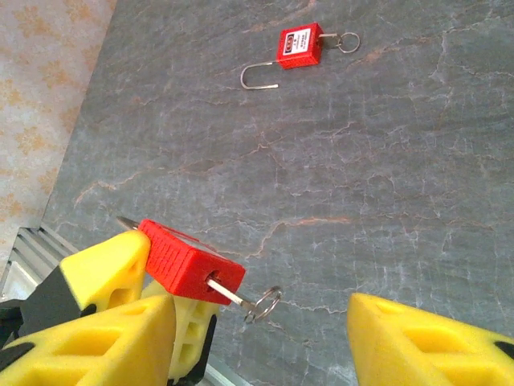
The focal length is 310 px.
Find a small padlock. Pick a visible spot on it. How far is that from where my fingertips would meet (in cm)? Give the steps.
Where the fingertips would meet: at (261, 308), depth ~ 9.3 cm
Small padlock: at (300, 43), depth ~ 33.7 cm
Ahead = object depth - fingertip depth = 33.7 - 9.3 = 24.4 cm
Right of the fingertips ~ 4.3 cm
Down from the fingertips ~ -19.3 cm
Distance = sqrt(ahead**2 + right**2 + down**2) = sqrt(24.4**2 + 4.3**2 + (-19.3)**2) = 31.4 cm
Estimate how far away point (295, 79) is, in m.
0.357
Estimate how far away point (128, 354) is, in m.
0.063
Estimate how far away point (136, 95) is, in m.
0.518
